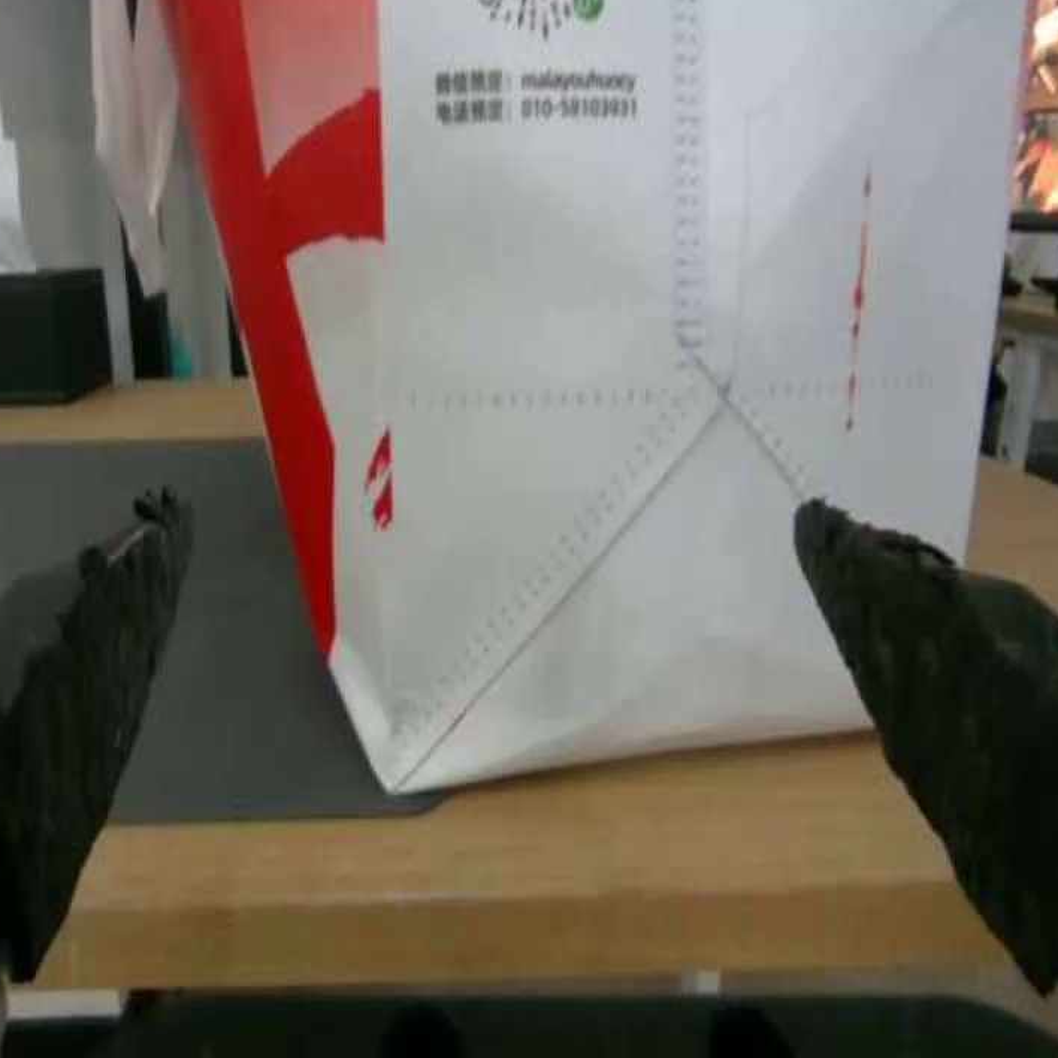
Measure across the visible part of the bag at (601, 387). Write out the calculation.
Actual size ≈ 22.4 cm
Opposite edges: (256, 387), (984, 387)
Size in pixels = 984 - 256 = 728 px
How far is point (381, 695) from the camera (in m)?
0.222
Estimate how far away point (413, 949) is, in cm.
19.8
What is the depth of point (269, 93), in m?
0.204
